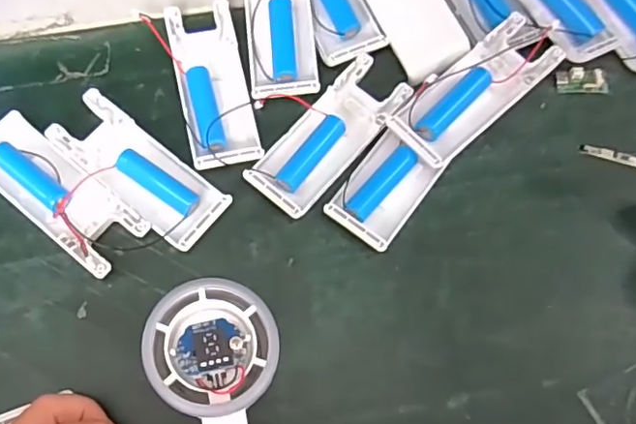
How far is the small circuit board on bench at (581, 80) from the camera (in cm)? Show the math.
Edge pixels: (554, 80), (607, 80)
Physical size: about 3.2 cm
Size in pixels = 607 - 554 = 53 px
Focal length: about 570 px
Depth = focal length * physical size / size in pixels = 570 * 3.2 / 53 = 34.4 cm
